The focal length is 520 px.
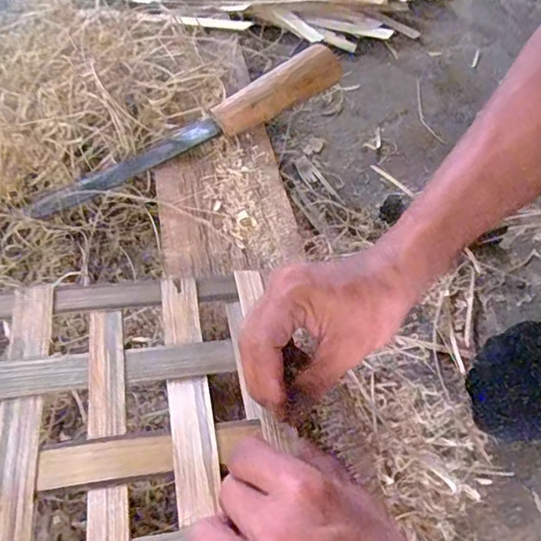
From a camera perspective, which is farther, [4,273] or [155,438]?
[4,273]

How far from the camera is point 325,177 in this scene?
52.9cm

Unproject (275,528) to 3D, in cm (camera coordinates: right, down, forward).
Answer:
(0.2, 10.8, 22.5)

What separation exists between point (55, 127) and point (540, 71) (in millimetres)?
389

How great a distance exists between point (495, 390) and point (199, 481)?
0.759 ft

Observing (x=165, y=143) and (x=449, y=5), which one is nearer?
(x=165, y=143)

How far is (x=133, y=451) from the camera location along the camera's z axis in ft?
0.991

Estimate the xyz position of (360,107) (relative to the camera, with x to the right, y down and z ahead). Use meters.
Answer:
(0.108, -0.195, 0.610)

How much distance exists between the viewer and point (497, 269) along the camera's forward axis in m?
0.462

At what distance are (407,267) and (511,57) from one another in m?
0.523

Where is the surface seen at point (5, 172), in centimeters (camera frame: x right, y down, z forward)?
(-23.7, -8.8, 46.4)

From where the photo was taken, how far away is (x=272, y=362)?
0.948ft

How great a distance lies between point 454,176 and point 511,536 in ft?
0.767

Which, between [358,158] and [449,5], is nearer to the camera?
[358,158]

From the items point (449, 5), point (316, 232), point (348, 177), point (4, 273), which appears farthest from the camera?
point (449, 5)

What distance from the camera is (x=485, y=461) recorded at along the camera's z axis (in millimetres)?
367

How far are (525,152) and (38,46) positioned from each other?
462 mm

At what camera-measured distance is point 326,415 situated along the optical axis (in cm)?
33.5

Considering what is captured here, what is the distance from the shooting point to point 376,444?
362 mm

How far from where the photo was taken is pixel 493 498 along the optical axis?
0.354m

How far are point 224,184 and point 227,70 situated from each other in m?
0.157

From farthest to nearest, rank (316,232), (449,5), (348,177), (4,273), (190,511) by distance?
(449,5) → (348,177) → (316,232) → (4,273) → (190,511)

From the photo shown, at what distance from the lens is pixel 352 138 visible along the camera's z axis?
575 mm
